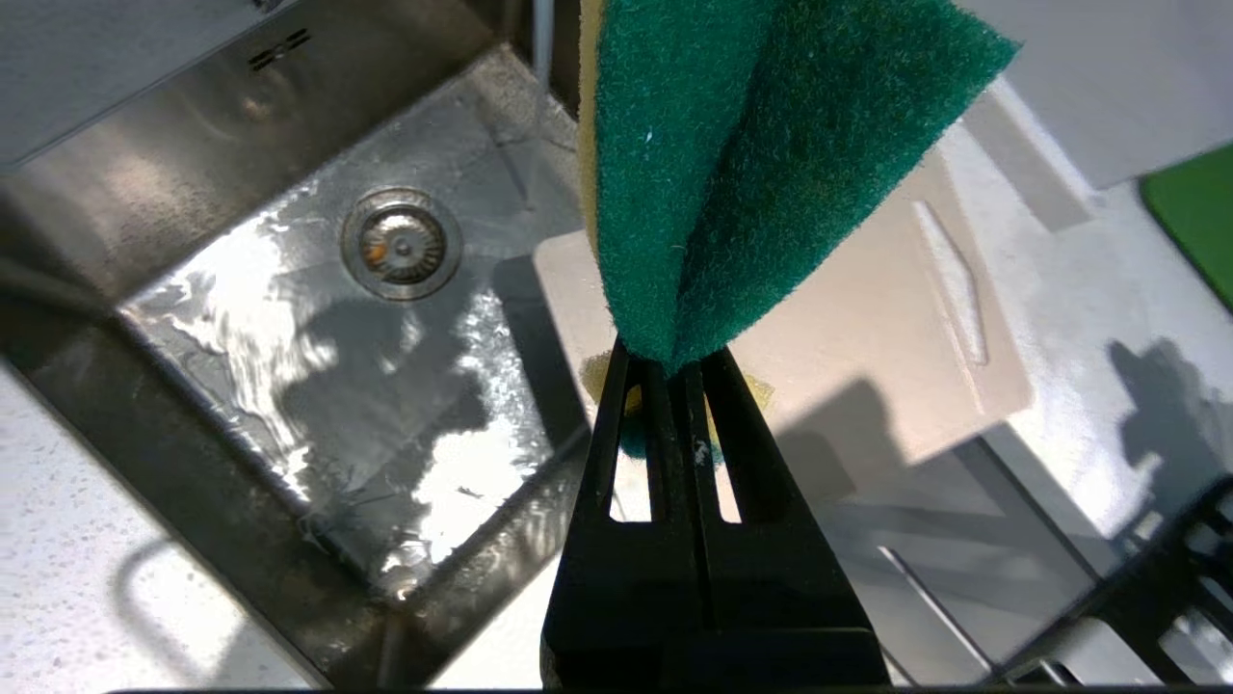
Would cropping away the right half of this picture keep the drain in view?
=> Yes
If we cropped this photo down to only its right half, would the drain still be in it?
=> No
